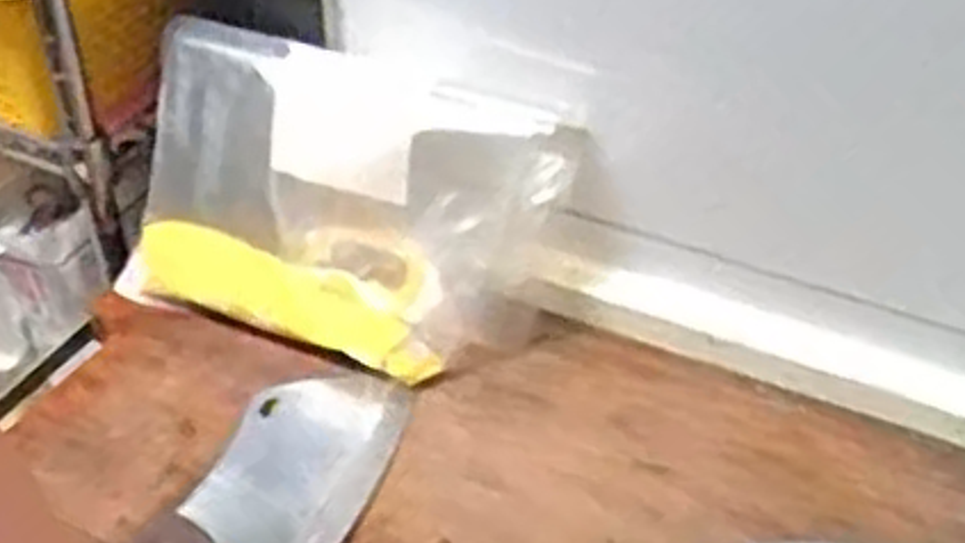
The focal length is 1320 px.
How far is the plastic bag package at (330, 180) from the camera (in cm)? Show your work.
Endpoints: (152, 156), (543, 265)
Real size ~ 22.2 cm
Size in pixels = sqrt((543 - 152)**2 + (265 - 156)**2) = 406 px
Depth = focal length * real size / size in pixels = 1320 * 22.2 / 406 = 72.2 cm
